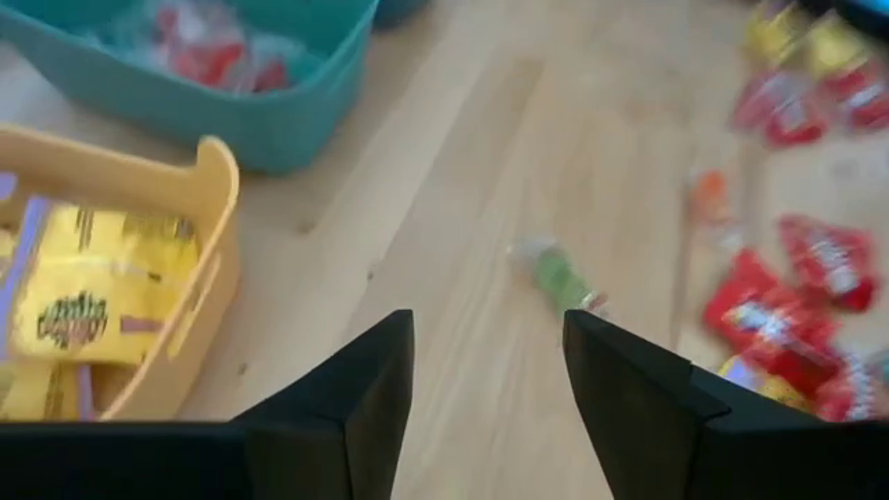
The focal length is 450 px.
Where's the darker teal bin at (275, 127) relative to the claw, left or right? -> left
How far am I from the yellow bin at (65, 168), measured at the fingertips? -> 24.3 centimeters
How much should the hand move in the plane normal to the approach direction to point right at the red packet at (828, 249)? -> right: 27.8 centimeters; down: 5.7 centimeters
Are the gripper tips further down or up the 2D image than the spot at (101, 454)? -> up
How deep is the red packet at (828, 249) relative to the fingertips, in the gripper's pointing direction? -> 22.4 centimeters
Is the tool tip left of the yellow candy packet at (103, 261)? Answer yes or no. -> no
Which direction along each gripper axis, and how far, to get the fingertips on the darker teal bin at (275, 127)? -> left: 10.3 centimeters; up: 3.7 centimeters; forward: 15.3 centimeters
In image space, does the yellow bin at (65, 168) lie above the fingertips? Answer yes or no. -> yes
